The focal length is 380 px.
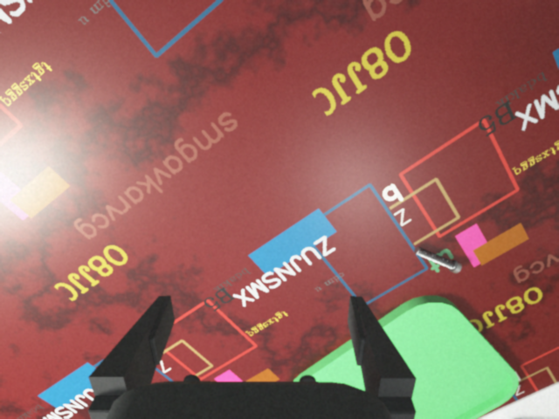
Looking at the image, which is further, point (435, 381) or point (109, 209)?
point (435, 381)

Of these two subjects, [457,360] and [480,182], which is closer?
[480,182]

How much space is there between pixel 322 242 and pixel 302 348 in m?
0.139

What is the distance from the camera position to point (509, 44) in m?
0.300

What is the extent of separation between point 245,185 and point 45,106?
0.171 metres

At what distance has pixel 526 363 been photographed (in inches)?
18.06

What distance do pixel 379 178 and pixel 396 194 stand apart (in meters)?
0.023

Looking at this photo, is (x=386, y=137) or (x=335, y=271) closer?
(x=386, y=137)

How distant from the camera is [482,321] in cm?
42.6

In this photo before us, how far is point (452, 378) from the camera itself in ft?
1.506

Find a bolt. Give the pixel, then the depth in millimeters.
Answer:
[439,259], 375 millimeters

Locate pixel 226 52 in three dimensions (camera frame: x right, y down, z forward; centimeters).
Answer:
(-4.0, -12.0, 29.2)

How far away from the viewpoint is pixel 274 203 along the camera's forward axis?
350 mm

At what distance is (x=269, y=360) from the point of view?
0.435m

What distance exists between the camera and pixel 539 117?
12.89 inches

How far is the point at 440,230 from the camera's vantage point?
0.372 metres

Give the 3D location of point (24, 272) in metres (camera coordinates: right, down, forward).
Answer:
(-0.245, 0.061, 0.368)

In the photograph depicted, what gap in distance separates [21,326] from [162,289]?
15.5 cm

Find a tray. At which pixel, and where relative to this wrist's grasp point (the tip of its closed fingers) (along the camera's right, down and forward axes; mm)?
(436, 360), offset (191, 133, 279)
